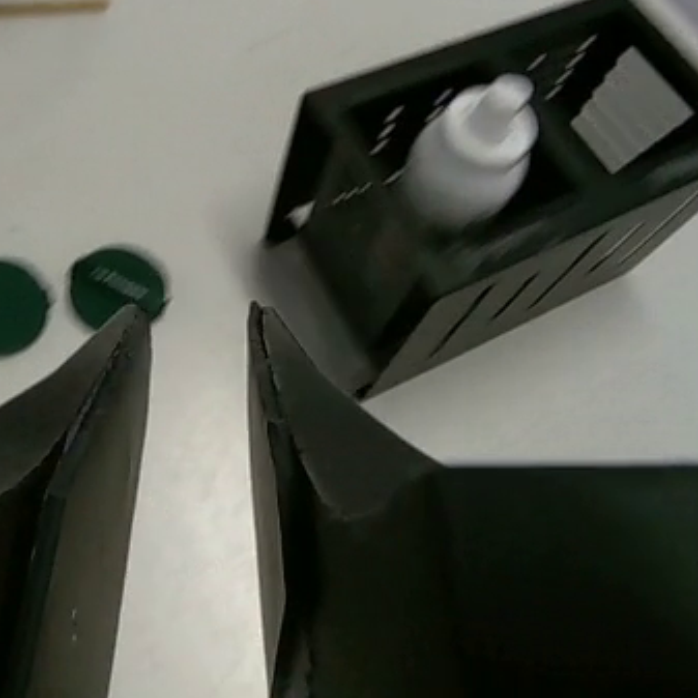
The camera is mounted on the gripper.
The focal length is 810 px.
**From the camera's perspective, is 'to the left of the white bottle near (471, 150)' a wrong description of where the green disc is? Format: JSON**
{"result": "no"}

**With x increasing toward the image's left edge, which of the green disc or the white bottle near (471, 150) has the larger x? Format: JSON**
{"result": "the green disc"}

